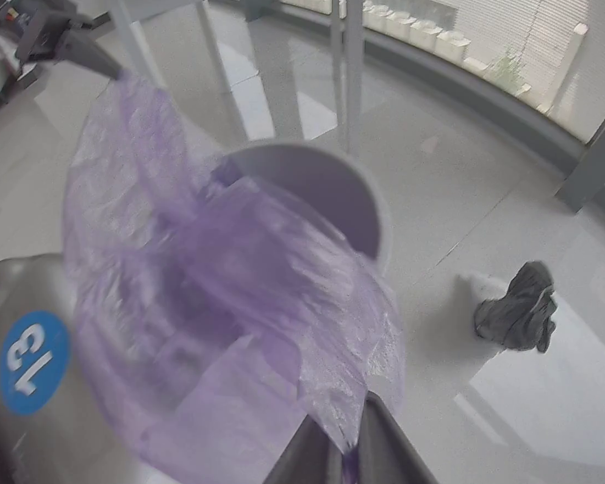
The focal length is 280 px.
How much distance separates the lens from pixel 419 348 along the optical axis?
375mm

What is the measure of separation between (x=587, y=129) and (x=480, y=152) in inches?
10.68

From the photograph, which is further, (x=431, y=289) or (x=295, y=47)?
(x=295, y=47)

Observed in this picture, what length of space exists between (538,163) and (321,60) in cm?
71.4

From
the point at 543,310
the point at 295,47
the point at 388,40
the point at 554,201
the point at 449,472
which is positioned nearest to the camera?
the point at 543,310

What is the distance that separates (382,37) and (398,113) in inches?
15.09

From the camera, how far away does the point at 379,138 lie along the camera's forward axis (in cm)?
60.4

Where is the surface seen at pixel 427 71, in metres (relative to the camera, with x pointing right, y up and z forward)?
(0.327, 0.471, 0.660)

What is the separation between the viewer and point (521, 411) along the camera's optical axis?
29.6 cm

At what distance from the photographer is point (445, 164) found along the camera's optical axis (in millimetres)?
538

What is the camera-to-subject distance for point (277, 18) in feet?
3.603

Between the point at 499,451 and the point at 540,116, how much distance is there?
0.709 m

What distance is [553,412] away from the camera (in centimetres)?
27.7

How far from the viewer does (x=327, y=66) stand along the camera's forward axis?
808 millimetres

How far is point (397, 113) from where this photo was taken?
0.644m

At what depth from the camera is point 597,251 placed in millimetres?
372

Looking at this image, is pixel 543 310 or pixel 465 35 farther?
pixel 465 35

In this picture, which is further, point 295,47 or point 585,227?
point 295,47

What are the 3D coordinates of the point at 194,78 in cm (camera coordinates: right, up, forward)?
(-39.6, 57.3, 91.5)

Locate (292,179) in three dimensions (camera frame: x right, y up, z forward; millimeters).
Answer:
(-12, 66, 303)

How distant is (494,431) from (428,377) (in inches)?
4.99

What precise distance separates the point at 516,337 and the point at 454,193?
32.3 cm

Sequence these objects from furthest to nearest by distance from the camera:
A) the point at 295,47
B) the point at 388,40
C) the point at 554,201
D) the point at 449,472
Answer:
the point at 295,47 > the point at 388,40 > the point at 554,201 > the point at 449,472
